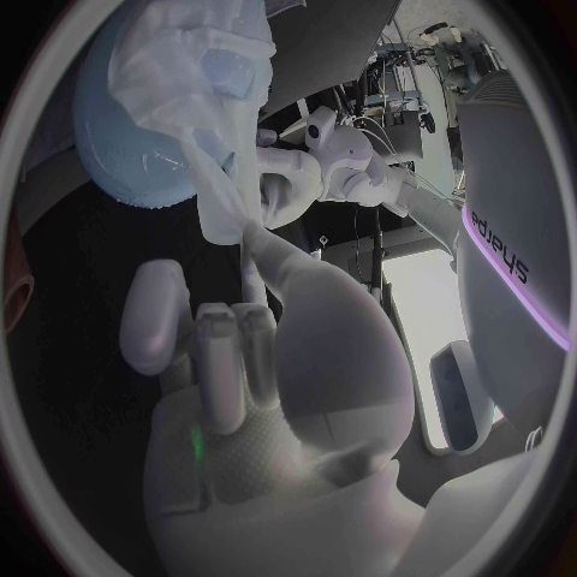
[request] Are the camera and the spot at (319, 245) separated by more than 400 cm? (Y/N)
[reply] N
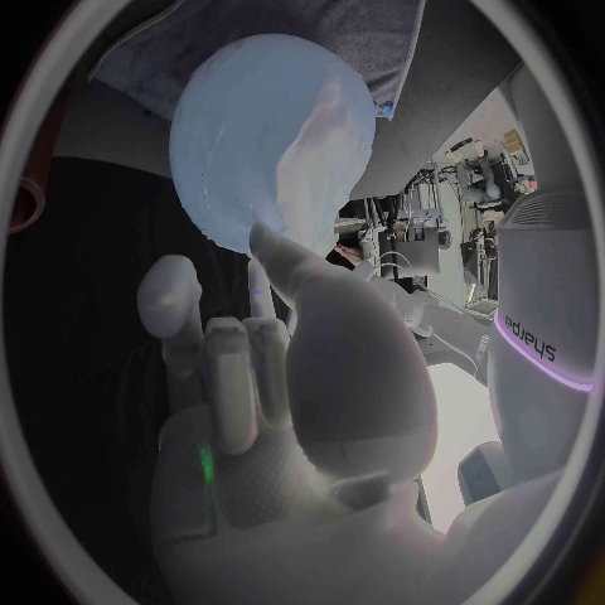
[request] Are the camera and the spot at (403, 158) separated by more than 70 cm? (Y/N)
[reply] N
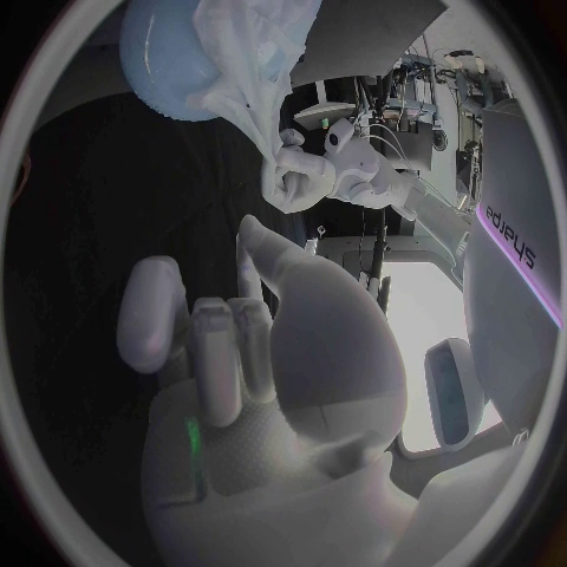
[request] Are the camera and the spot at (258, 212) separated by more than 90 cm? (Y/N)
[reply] Y
